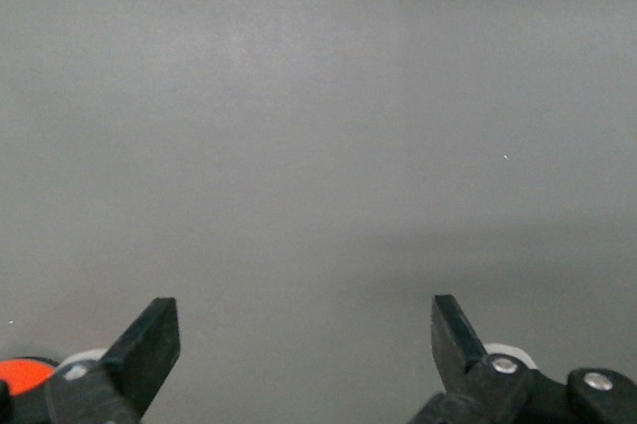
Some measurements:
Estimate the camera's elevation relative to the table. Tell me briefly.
The camera is at 57.9 cm.
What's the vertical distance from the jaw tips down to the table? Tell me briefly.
The tips are 42.1 cm up.
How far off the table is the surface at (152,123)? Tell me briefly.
It's 0.0 cm up.
